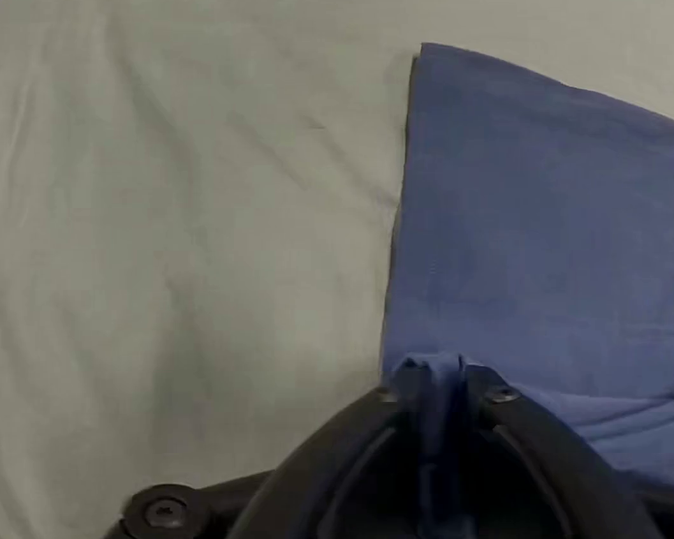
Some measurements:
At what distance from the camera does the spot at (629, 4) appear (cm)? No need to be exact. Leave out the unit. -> 25
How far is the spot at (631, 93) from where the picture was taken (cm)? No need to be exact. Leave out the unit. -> 19
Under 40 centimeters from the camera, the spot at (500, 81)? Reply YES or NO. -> YES
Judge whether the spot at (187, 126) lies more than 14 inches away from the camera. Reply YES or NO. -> NO
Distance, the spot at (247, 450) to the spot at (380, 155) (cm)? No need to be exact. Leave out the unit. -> 14
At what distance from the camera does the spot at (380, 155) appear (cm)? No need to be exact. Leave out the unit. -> 17
